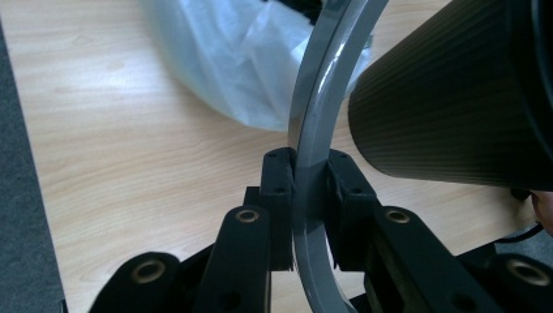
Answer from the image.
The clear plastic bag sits 0.254 m from the camera.
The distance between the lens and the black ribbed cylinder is 0.223 m.
